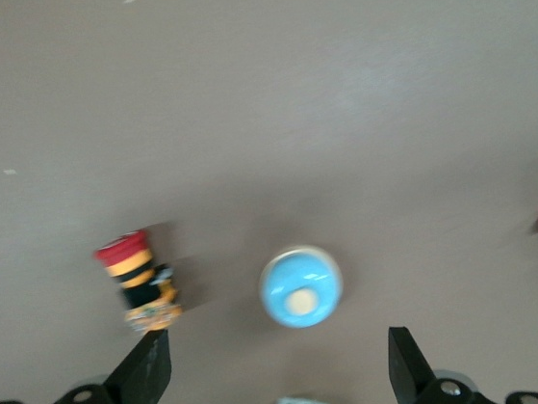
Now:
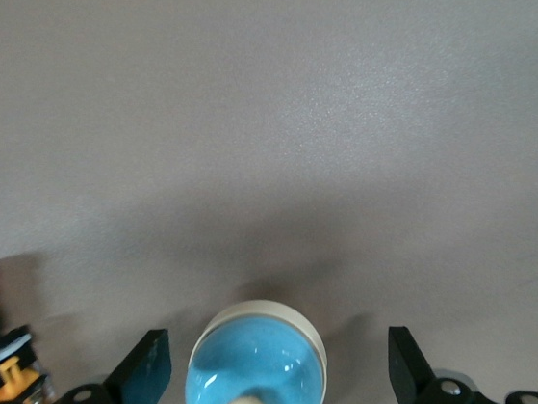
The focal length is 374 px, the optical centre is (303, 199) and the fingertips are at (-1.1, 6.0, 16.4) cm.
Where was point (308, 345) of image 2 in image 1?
[328, 267]
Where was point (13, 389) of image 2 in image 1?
[167, 296]
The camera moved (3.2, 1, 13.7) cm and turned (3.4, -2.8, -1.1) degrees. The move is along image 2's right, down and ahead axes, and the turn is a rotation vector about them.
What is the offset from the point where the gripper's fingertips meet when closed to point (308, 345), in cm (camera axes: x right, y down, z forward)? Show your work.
In image 1: (328, 267)
Lens distortion: small
Without the rotation = (328, 267) rotated by (-3.4, 2.8, 1.1) degrees = (345, 291)
Parallax in y = 291 − 345 = -54 px
Pixels from centre = 291 − 199 = 92 px
Depth = (focal length × move down − pixels from centre × move ahead) / parallax = (374 × 1 − 92 × 13.7) / (-54) = (374 − 1260.4) / (-54) = -886.4 / (-54) = 16.4 cm
Right of the camera = (x − centre x) × depth / focal length = (308 − 303) × 16.4 / 374 = 0.2 cm
Down from the camera = (y − centre y) × depth / focal length = (345 − 199) × 16.4 / 374 = 6.4 cm
Offset = (right, down, depth) − fingertips = (0.2, 6.4, 16.4) − (-1.1, 6.0, 16.4) = (1.3, 0.4, 0.0) cm
Between the fingers? yes
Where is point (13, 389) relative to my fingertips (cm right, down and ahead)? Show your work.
In image 1: (167, 296)
Lens distortion: small
Without the rotation = (167, 296) rotated by (-3.4, 2.8, 1.1) degrees = (183, 316)
Parallax in x = 183 − 13 = 170 px
Pixels from centre = 183 − 303 = -120 px
Depth = (focal length × move right − pixels from centre × move ahead) / parallax = (374 × 3.2 − (-120) × 13.7) / 170 = (1196.8 − (-1644)) / 170 = 2840.8 / 170 = 16.7 cm
Right of the camera ≈ -13.1 cm
Down from the camera ≈ 8.6 cm
Offset = (right, down, depth) − fingertips = (-13.1, 8.6, 16.7) − (-1.1, 6.0, 16.4) = (-12.0, 2.6, 0.3) cm
Between the fingers? no
